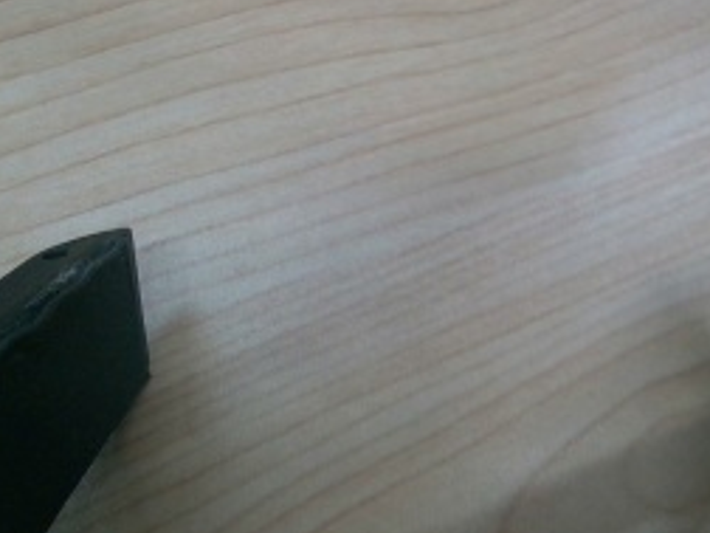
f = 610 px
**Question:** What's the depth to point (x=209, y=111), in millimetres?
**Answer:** ~116 mm

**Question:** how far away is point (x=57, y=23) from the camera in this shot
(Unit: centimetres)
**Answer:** ~12.5 cm

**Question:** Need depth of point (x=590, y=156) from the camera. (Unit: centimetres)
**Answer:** ~11.0 cm

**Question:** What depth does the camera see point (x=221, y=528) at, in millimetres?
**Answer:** ~93 mm

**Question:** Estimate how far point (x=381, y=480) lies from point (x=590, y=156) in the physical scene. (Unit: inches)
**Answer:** ~2.7 in

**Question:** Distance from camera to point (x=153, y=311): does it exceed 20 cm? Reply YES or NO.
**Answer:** NO

